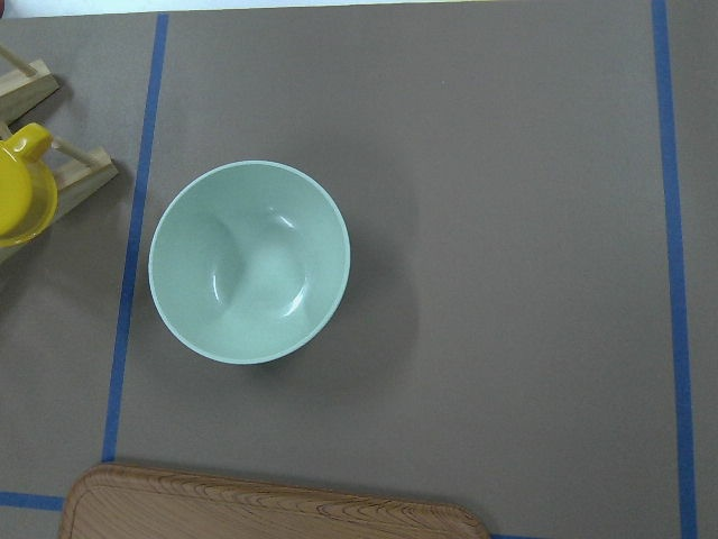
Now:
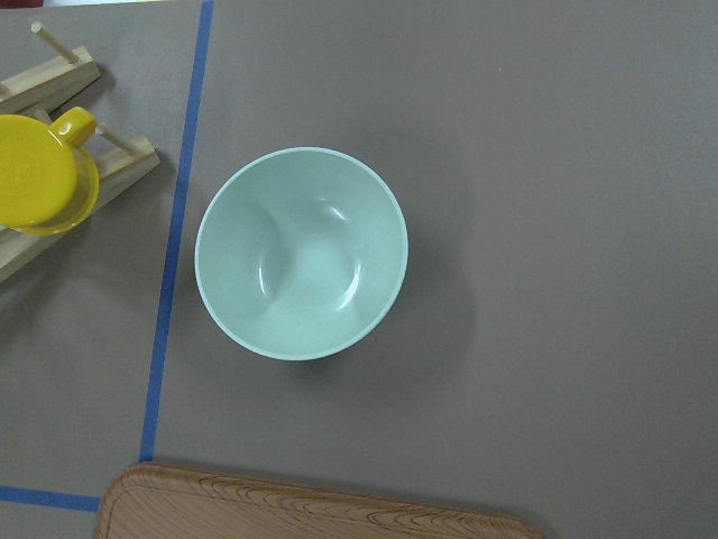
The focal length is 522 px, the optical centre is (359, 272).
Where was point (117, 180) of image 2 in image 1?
[75, 190]
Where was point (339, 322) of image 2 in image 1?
[290, 326]
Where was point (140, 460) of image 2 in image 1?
[103, 461]
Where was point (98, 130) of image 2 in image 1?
[53, 145]
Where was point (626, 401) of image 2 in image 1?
[557, 395]
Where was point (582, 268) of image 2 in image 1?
[518, 272]
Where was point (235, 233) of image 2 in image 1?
[189, 242]
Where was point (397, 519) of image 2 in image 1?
[345, 510]
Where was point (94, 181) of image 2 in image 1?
[52, 192]
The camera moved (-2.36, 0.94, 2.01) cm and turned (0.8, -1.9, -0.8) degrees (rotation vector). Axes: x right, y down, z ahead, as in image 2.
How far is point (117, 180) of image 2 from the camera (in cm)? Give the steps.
Match in image 1: (75, 190)
Lens distortion: small
With the camera's turn undone = (75, 190) rotated by (-0.8, 1.9, 0.8) degrees = (99, 195)
Disparity in x = 99 - 117 = -18 px
Pixels from centre = 99 - 359 = -260 px
Depth = (focal length * move right - pixels from centre * move ahead) / disparity = (522 * (-2.36) - (-260) * 2.01) / (-18) = (-1231.92 - (-522.6)) / (-18) = -709.32 / (-18) = 39.4 cm
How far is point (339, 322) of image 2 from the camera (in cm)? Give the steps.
Match in image 1: (290, 326)
Lens distortion: small
With the camera's turn undone = (290, 326) rotated by (-0.8, 1.9, 0.8) degrees = (307, 332)
Disparity in x = 307 - 339 = -32 px
Pixels from centre = 307 - 359 = -52 px
Depth = (focal length * move right - pixels from centre * move ahead) / disparity = (522 * (-2.36) - (-52) * 2.01) / (-32) = (-1231.92 - (-104.52)) / (-32) = -1127.4 / (-32) = 35.2 cm
